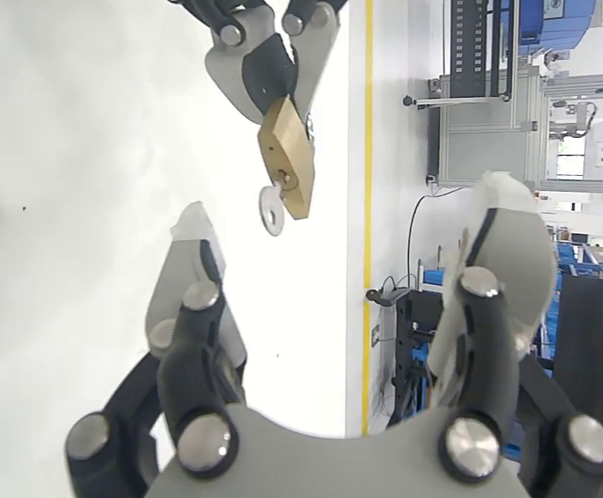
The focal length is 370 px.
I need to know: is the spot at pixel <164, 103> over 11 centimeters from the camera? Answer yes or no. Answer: Yes
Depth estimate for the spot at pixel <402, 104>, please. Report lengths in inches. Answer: 97.6 inches
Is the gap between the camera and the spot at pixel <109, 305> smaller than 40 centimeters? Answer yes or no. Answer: Yes
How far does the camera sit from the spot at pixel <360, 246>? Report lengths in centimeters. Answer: 215.6 centimeters
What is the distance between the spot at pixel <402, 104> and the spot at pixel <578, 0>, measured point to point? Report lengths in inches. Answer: 188.0 inches
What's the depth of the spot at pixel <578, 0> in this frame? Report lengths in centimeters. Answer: 450.6 centimeters
